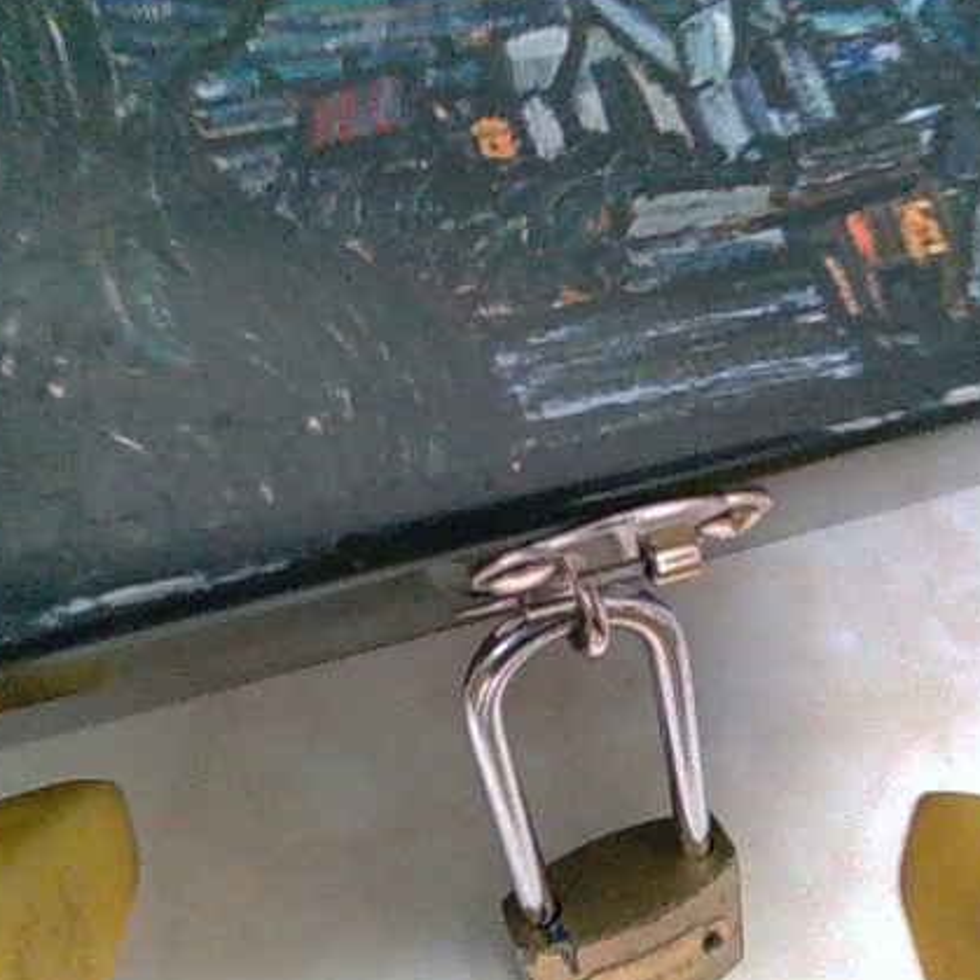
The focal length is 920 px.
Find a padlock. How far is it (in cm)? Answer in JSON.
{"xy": [627, 929], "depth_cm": 10.9}
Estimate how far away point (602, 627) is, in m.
0.084
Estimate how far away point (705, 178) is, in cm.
6.6
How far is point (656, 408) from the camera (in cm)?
6.1
